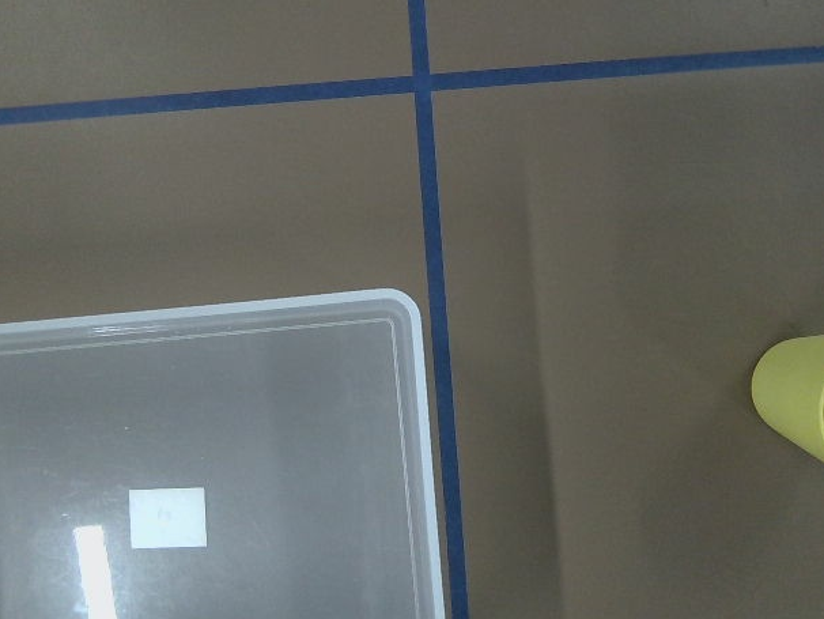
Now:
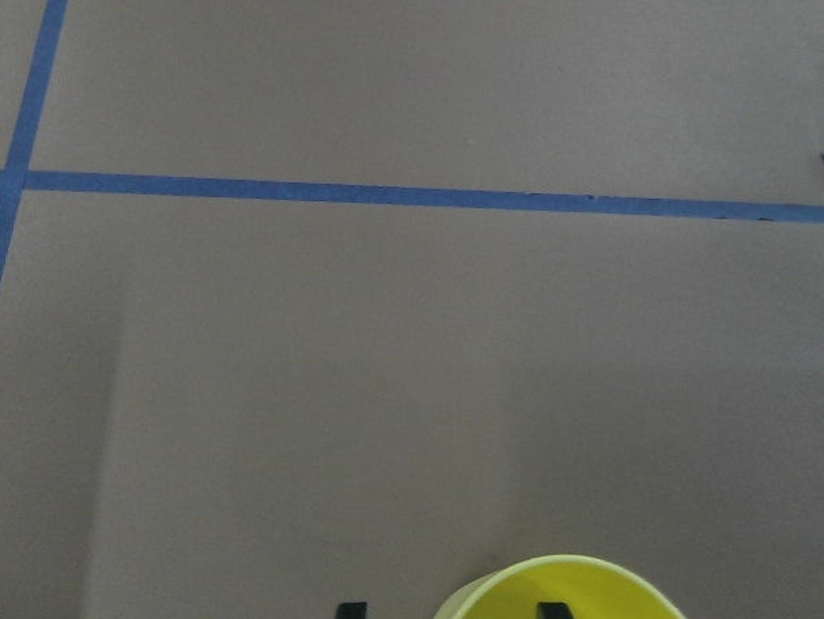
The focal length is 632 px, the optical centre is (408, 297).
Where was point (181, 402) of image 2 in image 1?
[575, 238]
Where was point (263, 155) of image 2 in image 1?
[603, 38]
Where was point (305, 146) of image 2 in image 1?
[635, 25]
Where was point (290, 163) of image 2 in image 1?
[625, 43]
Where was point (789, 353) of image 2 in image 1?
out of view
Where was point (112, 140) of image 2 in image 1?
[486, 40]
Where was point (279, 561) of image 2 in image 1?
[652, 332]
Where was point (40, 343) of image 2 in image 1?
[474, 206]
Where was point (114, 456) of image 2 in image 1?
[539, 276]
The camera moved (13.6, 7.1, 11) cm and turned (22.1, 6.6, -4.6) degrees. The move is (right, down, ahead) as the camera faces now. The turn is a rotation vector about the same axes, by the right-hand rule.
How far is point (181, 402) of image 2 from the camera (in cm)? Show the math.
Match in image 1: (575, 238)
Lens distortion: small
Corrected for the turn = (575, 238) rotated by (-22.1, -6.6, 4.6) degrees = (498, 497)
Shift in x = 498 − 181 = 317 px
Pixels from centre = 498 − 408 = 90 px
Depth = (focal length × move right − pixels from centre × move ahead) ÷ shift = (632 × 13.6 − 90 × 11) ÷ 317 = (8595.2 − 990) ÷ 317 = 7605.2 ÷ 317 = 24.0 cm
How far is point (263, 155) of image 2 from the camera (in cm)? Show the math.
Match in image 1: (603, 38)
Lens distortion: small
Corrected for the turn = (603, 38) rotated by (-22.1, -6.6, 4.6) degrees = (523, 310)
Shift in x = 523 − 263 = 260 px
Pixels from centre = 523 − 408 = 115 px
Depth = (focal length × move right − pixels from centre × move ahead) ÷ shift = (632 × 13.6 − 115 × 11) ÷ 260 = (8595.2 − 1265) ÷ 260 = 7330.2 ÷ 260 = 28.2 cm
